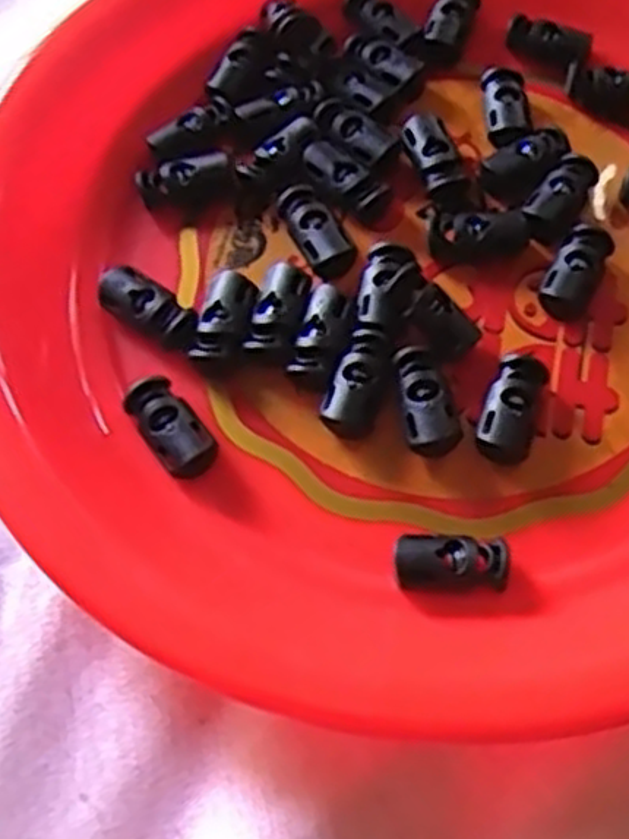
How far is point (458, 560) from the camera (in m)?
0.229
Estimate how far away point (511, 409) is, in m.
0.245
